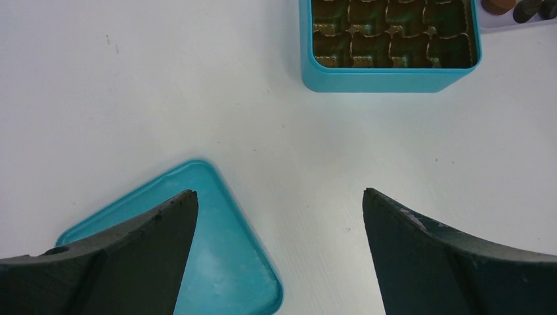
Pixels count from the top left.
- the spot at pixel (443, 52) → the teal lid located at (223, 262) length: 336 millimeters.
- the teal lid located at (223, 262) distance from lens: 305 millimeters.
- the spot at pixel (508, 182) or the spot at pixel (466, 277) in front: The spot at pixel (466, 277).
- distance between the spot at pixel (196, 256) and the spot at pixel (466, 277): 285 millimeters.
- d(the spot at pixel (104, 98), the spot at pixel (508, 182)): 485 millimeters.
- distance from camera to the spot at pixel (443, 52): 315 millimeters.
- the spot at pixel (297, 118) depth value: 332 millimeters.
